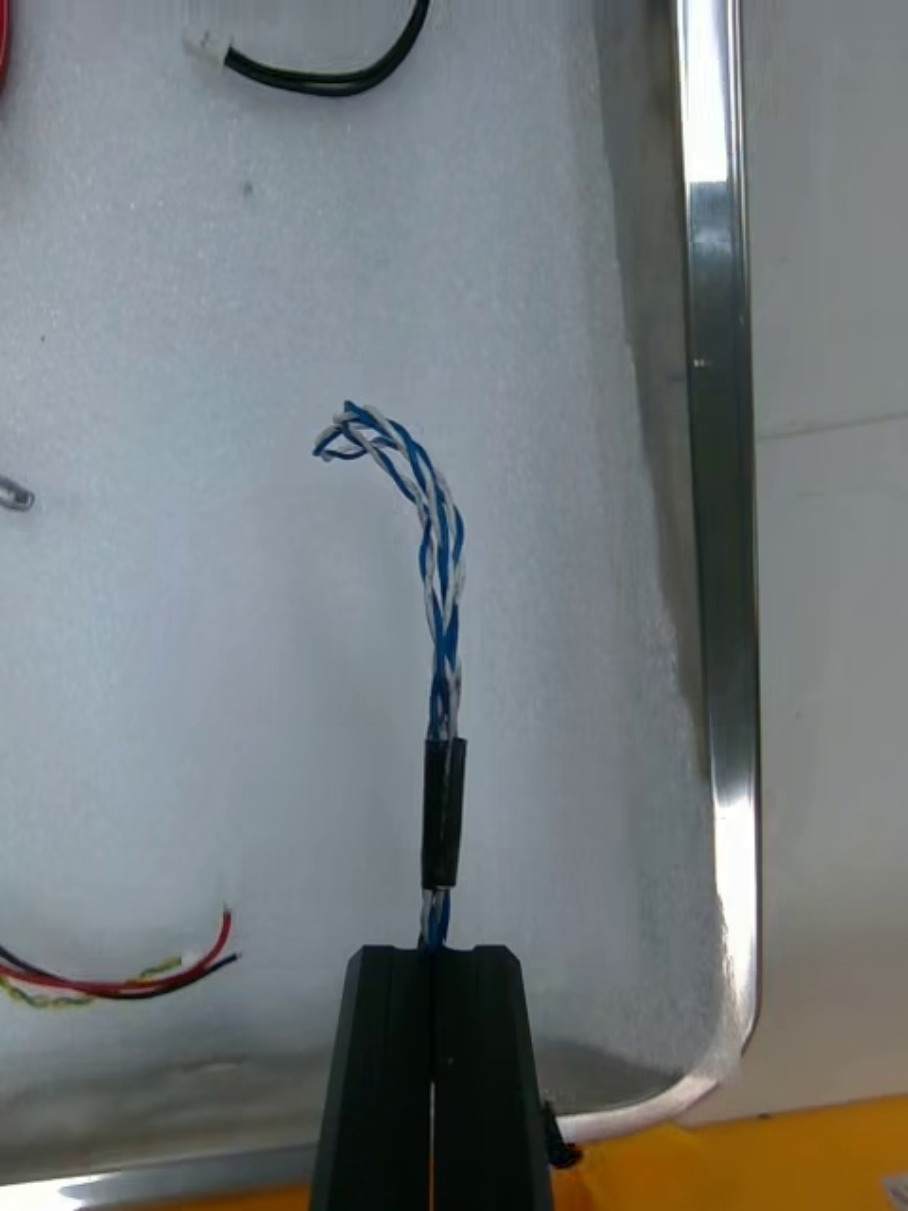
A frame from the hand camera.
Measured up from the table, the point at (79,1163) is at 1.7 cm.
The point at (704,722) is 2.6 cm above the table.
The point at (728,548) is 2.8 cm above the table.
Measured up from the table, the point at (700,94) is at 2.9 cm.
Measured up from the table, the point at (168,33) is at 0.0 cm.
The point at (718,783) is 3.0 cm above the table.
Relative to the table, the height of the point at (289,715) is 0.0 cm.
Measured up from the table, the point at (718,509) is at 2.7 cm.
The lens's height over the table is 16.7 cm.
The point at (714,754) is 2.9 cm above the table.
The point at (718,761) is 2.9 cm above the table.
